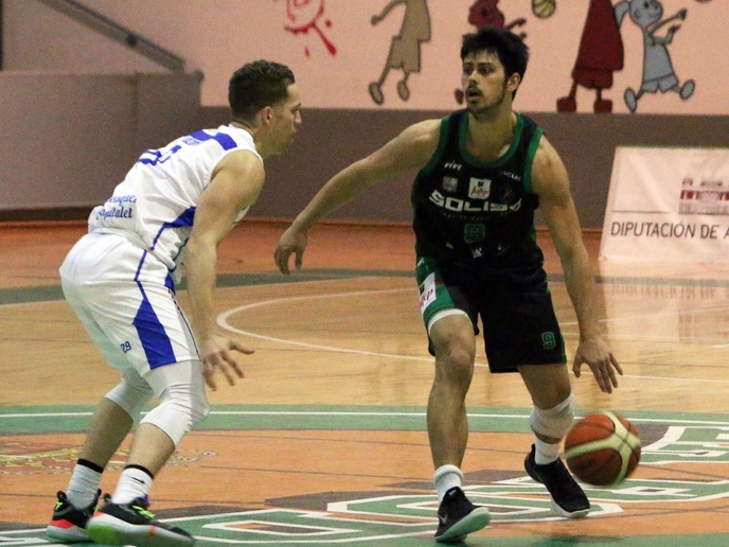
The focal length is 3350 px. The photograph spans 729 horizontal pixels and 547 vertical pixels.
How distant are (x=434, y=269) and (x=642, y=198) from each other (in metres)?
23.1

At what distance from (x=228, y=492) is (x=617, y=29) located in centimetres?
2858

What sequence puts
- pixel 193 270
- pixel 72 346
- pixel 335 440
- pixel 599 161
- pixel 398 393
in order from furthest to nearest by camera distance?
pixel 599 161, pixel 72 346, pixel 398 393, pixel 335 440, pixel 193 270

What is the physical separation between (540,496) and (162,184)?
2.47 metres

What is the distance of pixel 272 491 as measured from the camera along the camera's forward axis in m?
13.5

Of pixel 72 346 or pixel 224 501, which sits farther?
pixel 72 346

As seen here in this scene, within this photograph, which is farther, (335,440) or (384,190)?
(384,190)

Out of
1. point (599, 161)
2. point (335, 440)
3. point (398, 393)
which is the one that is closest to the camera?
point (335, 440)

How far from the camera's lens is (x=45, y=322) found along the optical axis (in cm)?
2528

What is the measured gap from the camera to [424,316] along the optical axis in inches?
504

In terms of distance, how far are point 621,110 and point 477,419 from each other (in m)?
24.6

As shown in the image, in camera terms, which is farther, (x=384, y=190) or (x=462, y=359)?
(x=384, y=190)

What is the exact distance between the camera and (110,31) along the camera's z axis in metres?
48.3

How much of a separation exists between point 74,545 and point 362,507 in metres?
1.58

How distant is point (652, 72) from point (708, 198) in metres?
6.49

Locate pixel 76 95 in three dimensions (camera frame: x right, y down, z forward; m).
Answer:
(-3.81, -2.35, 44.46)

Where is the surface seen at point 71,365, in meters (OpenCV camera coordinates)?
(-1.84, 0.58, 21.06)

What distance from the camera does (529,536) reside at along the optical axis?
11.9 metres

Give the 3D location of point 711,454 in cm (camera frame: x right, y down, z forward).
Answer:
(157, 82, 1520)

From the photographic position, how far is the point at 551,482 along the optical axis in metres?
12.8

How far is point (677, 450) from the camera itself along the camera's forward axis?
15.4 meters

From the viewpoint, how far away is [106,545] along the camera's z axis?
11159 millimetres

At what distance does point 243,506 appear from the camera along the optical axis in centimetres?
1293
